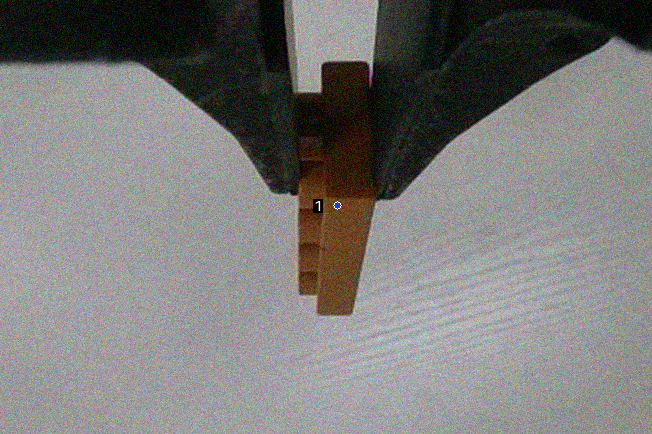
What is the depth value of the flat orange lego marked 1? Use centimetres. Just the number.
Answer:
13.7
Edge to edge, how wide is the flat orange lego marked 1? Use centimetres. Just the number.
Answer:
1.5
